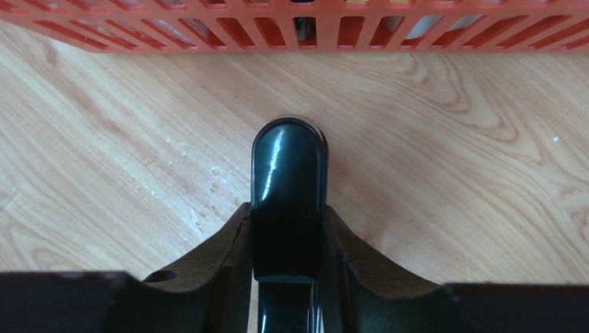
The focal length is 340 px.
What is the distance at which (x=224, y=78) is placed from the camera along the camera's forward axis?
0.612 ft

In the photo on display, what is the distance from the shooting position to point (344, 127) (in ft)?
0.600

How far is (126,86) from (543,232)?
240 mm

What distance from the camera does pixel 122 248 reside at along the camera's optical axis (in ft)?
0.610

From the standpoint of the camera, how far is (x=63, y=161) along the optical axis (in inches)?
7.44

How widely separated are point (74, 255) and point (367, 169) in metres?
0.171

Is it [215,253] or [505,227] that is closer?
[215,253]

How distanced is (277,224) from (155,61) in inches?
4.92

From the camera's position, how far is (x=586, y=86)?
178 millimetres

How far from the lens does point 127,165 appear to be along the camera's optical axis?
18.7 centimetres

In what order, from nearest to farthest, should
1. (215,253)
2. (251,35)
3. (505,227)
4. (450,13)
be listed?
(215,253) < (450,13) < (251,35) < (505,227)

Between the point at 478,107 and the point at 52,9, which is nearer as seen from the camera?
the point at 52,9

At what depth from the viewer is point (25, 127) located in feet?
0.625

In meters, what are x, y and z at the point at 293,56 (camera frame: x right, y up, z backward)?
(-0.001, 0.060, -0.185)

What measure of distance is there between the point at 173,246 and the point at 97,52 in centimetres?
11.0

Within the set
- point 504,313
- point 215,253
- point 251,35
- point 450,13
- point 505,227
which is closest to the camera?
point 504,313

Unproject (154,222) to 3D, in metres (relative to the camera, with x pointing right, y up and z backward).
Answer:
(-0.078, -0.031, -0.186)

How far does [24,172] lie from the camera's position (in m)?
0.190

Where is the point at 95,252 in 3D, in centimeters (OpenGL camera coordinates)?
(-11.2, -4.8, -18.6)

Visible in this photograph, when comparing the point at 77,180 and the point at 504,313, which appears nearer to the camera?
the point at 504,313

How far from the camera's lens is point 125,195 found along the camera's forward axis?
18.7 centimetres

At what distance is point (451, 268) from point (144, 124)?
0.185 metres

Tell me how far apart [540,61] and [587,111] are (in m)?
0.035
